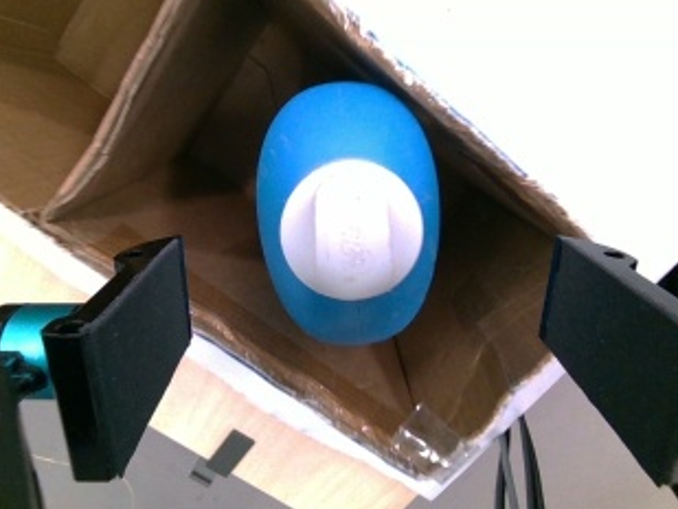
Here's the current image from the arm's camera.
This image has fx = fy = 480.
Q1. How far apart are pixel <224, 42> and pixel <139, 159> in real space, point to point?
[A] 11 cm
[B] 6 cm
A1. B

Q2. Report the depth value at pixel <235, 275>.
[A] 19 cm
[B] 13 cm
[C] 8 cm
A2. A

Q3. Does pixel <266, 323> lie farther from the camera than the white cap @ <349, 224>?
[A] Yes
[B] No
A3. A

